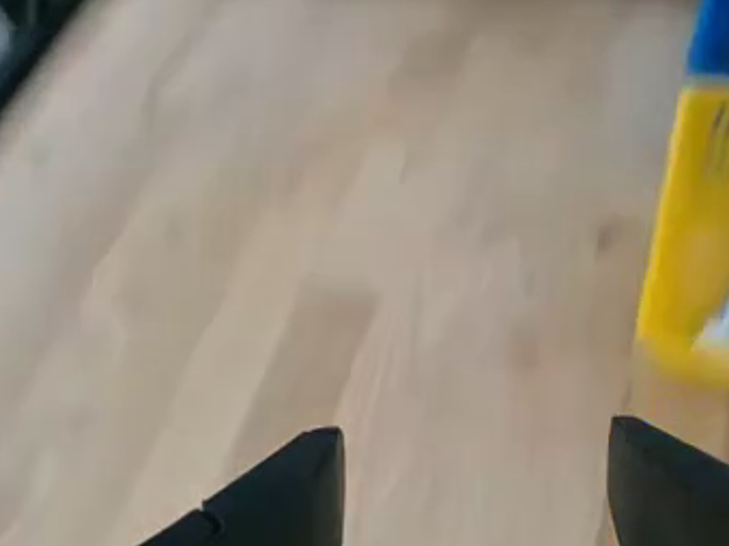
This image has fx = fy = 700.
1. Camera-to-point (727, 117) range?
About 34.4 centimetres.
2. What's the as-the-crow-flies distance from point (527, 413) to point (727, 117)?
About 18.0 centimetres.
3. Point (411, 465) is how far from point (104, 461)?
About 16.8 centimetres.
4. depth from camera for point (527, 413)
About 33.5 centimetres.
